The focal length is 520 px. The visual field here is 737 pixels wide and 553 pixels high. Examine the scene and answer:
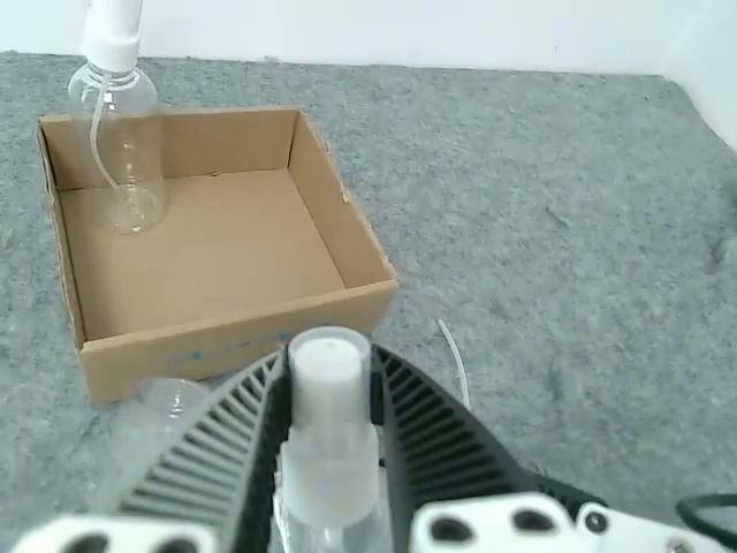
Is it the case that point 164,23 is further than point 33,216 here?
Yes

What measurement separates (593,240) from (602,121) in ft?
0.661

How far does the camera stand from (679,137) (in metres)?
0.656

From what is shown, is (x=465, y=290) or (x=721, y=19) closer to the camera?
(x=465, y=290)

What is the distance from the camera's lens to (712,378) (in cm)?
45.6

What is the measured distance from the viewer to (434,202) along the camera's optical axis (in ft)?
1.645

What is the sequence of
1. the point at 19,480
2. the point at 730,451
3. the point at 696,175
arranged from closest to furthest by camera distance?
the point at 19,480
the point at 730,451
the point at 696,175

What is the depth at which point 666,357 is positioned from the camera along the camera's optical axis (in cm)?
45.8

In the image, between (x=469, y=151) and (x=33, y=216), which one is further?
(x=469, y=151)

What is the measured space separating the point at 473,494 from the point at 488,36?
65.4 centimetres

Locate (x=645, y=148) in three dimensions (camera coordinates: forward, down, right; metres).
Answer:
(0.623, -0.158, 0.332)

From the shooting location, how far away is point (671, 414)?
43.1cm

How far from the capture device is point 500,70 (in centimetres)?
65.0

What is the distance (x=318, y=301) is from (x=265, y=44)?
1.137 ft

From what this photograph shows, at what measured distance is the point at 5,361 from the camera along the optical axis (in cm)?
32.4

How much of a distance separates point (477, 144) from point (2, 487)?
1.620ft

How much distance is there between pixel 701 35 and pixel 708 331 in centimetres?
48.6

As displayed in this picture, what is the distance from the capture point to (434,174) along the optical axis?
52.1 cm

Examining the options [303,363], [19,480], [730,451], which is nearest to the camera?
[303,363]

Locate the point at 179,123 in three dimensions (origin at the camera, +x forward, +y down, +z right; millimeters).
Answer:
(404, -121, -146)

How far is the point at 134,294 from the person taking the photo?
376mm

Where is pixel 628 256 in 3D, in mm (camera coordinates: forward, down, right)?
(515, -24, 257)

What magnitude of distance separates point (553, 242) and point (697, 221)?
7.62 inches
